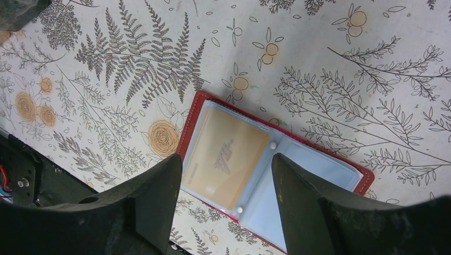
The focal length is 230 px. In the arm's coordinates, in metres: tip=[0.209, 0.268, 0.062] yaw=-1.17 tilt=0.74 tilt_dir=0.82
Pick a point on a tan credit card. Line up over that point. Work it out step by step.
Tan credit card: pixel (231, 142)
Spot straight below the gripper: (247, 140)
Offset right in the picture ≈ -0.014 m
Offset up in the picture ≈ -0.002 m
Picture right, in the arm's axes = (cos(yaw), sin(yaw)) = (cos(-1.17), sin(-1.17)) = (0.390, -0.921)
Picture up, in the arm's axes = (-sin(yaw), cos(yaw)) = (0.921, 0.390)
Move = offset right × picture right + offset up × picture up = -0.014 × (0.390, -0.921) + (-0.002) × (0.921, 0.390) = (-0.007, 0.012) m
Target = tip + move = (0.209, 0.268) + (-0.007, 0.012) = (0.202, 0.280) m
Distance to move = √((-0.007)² + 0.012²) = 0.014 m
Lined up before moving (within 0.02 m)? 0.014 < 0.02, so yes
